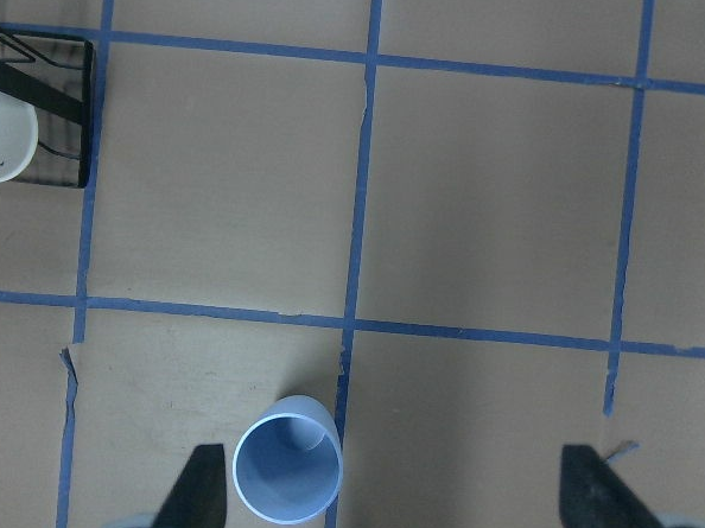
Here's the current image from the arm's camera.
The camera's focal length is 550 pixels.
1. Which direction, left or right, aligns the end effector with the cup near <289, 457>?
left
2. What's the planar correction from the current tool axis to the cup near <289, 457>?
left 6.3 cm / down 14.9 cm
